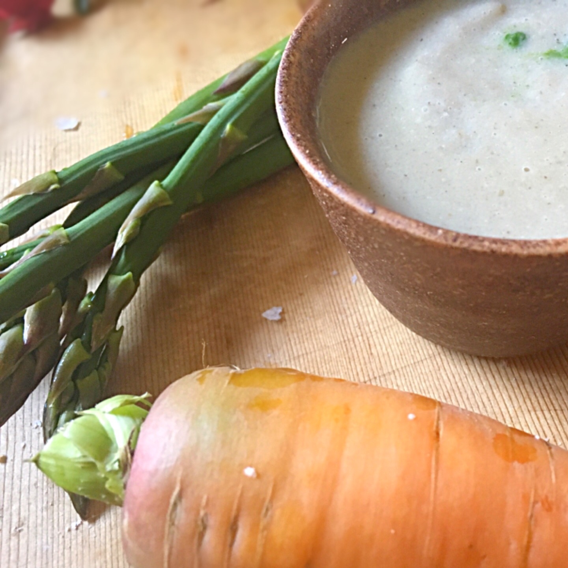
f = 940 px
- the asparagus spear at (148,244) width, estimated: 1 cm
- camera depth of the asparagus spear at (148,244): 25 cm
